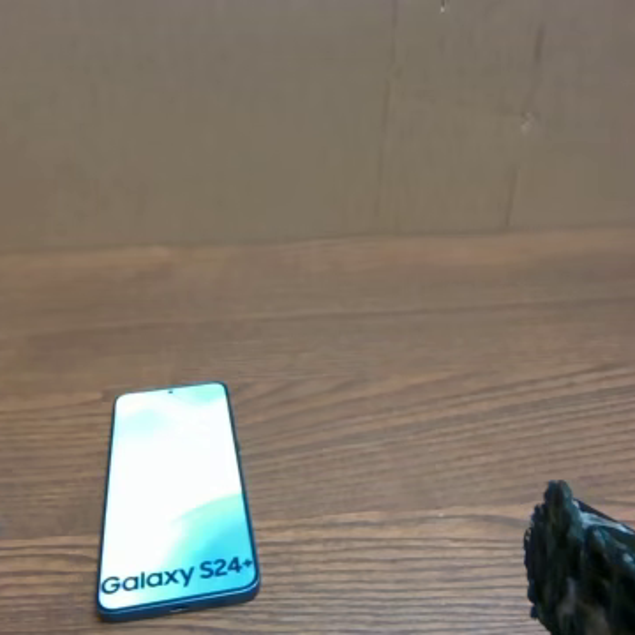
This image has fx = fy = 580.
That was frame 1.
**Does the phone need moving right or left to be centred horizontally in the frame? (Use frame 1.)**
right

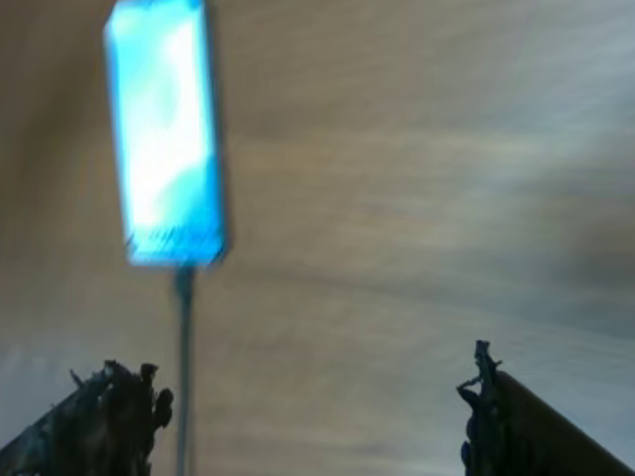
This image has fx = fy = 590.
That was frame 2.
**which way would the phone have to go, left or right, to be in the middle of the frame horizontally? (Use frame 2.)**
right

